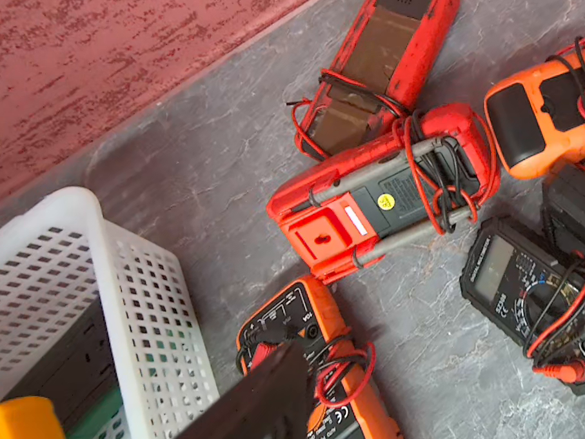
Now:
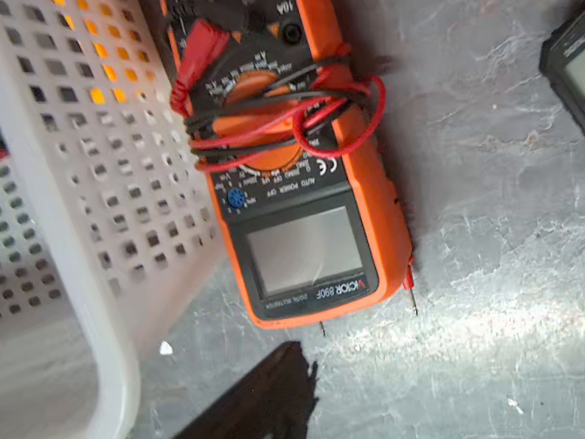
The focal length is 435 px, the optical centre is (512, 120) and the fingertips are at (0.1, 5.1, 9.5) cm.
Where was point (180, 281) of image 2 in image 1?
out of view
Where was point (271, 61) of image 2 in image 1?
[302, 353]
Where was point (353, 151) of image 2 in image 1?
[357, 396]
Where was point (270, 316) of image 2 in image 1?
out of view
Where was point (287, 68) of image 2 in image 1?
[312, 354]
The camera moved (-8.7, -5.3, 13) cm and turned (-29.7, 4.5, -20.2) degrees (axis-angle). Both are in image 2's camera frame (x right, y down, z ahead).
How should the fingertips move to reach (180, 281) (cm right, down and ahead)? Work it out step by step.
Same point in image 1: out of view, so can't triangulate
Estimated depth ≈ 20.5 cm
Right of the camera ≈ -15.7 cm
Down from the camera ≈ 7.1 cm
From the fingertips = (right, down, depth) - fingertips = (-15.7, 7.1, 20.5) - (0.1, 5.1, 9.5) = (-15.8, 2.0, 11.0) cm
Between the fingers? no
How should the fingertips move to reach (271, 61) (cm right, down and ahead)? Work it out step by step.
Same point in image 1: (302, 353)
Lens distortion: small, but non-square pixels can throw off triangulation
Estimated depth ≈ 20.2 cm
Right of the camera = (x - centre x) · depth / focal length = (271 - 512) · 20.2 / 435 = -11.2 cm
Down from the camera = (y - centre y) · depth / focal length = (61 - 120) · 20.2 / 435 = -2.7 cm
From the fingertips = (right, down, depth) - fingertips = (-11.2, -2.7, 20.2) - (0.1, 5.1, 9.5) = (-11.3, -7.8, 10.7) cm
Between the fingers? no
